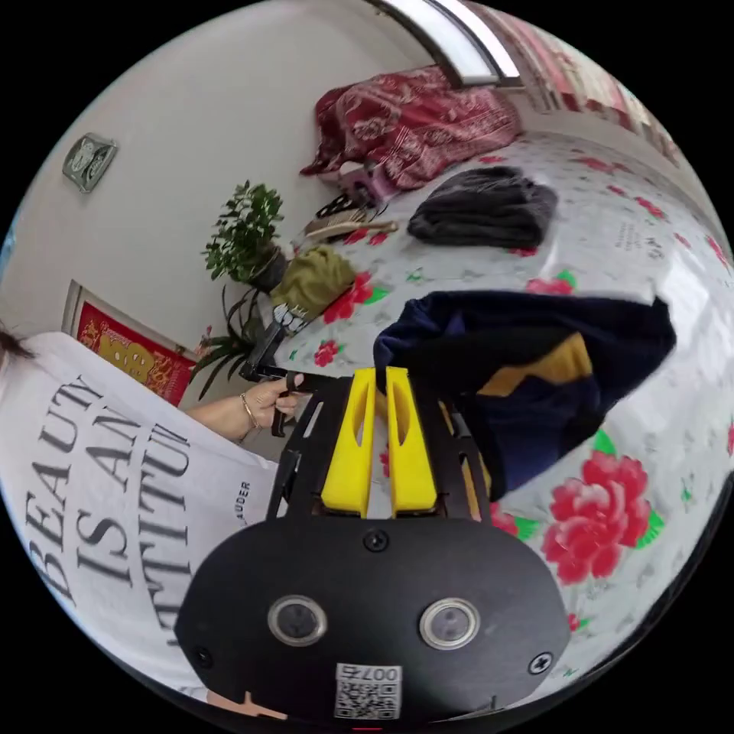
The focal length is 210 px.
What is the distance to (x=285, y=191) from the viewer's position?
1073 millimetres

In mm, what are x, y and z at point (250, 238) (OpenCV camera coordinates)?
(-568, -653, 822)

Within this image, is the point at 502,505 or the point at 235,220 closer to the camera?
the point at 502,505

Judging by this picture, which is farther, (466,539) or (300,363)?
(300,363)

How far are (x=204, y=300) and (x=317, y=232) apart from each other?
91.5cm

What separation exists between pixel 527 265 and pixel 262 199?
0.99m

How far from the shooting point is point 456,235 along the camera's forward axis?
56.2 centimetres

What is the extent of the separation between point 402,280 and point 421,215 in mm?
258

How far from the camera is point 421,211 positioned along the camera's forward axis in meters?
0.60

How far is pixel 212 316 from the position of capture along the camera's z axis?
1.26 m

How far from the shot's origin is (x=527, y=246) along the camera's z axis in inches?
17.46

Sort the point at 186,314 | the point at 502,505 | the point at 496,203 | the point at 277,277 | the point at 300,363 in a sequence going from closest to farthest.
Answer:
the point at 502,505 < the point at 496,203 < the point at 300,363 < the point at 277,277 < the point at 186,314

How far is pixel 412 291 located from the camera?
1.948ft

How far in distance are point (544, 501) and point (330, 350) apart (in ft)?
2.14

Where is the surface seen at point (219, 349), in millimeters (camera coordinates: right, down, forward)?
(-1076, -186, 1326)

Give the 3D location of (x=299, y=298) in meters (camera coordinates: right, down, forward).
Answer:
(-0.243, -0.268, 0.706)

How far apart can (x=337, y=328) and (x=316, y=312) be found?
122 millimetres

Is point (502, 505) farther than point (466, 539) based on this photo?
Yes

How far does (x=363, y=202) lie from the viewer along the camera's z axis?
1032 millimetres

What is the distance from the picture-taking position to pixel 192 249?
980 millimetres

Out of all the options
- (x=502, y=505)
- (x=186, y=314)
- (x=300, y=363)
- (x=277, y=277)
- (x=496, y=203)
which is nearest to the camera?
(x=502, y=505)

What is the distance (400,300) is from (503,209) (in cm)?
42.1

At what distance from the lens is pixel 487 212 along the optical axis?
1.540ft
